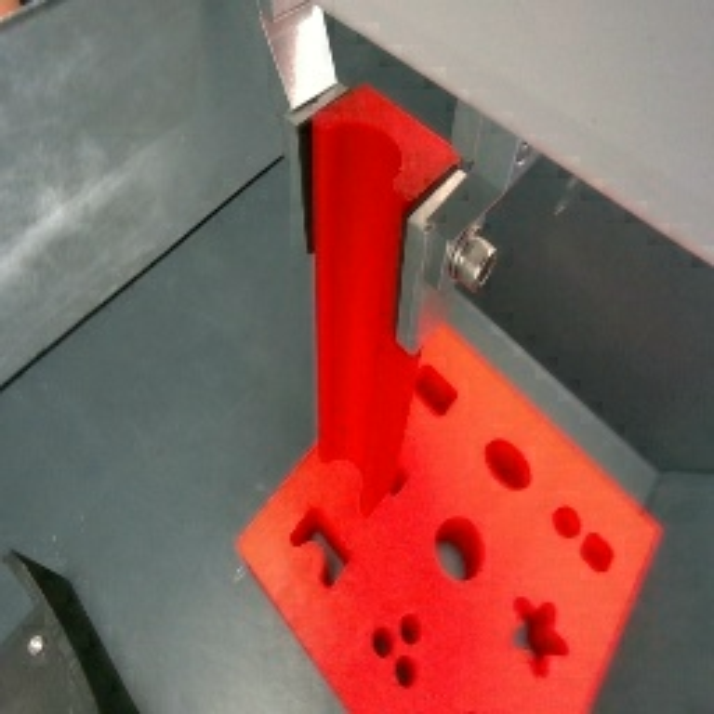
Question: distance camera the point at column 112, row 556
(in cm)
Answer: 36.0 centimetres

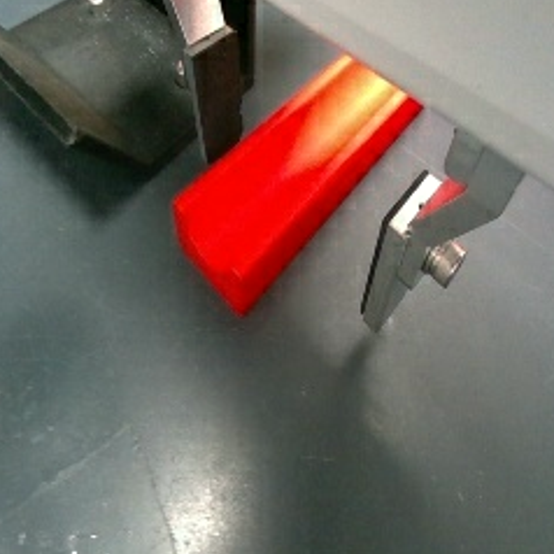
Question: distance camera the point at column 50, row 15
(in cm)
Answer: 21.2 centimetres

